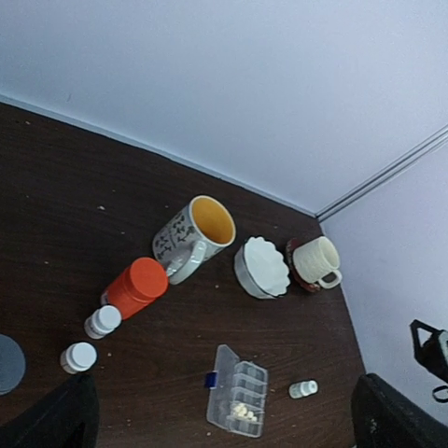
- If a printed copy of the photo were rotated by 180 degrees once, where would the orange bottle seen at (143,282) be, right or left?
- right
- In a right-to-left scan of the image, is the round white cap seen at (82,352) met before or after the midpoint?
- after
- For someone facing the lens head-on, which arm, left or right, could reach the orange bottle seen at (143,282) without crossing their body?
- right
